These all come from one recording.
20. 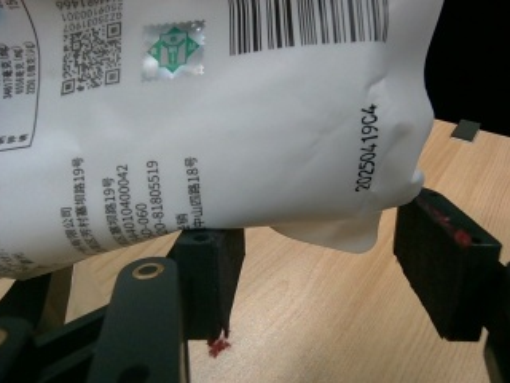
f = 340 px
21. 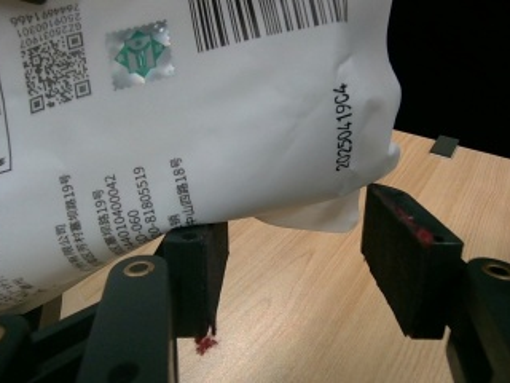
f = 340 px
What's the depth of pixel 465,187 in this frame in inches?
11.4
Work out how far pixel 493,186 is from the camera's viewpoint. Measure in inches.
11.4
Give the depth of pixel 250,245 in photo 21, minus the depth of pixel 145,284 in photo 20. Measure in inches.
6.8
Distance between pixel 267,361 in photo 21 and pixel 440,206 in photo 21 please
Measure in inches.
7.4
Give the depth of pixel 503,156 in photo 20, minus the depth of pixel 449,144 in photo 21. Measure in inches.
-2.4
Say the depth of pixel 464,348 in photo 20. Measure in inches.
6.2
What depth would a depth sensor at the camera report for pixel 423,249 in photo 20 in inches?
3.1
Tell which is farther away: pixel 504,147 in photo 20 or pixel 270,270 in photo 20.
pixel 504,147 in photo 20
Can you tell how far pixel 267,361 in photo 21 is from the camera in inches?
6.7
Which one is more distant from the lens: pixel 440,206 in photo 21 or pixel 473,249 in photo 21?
pixel 440,206 in photo 21
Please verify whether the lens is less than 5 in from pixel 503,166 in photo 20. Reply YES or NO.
NO
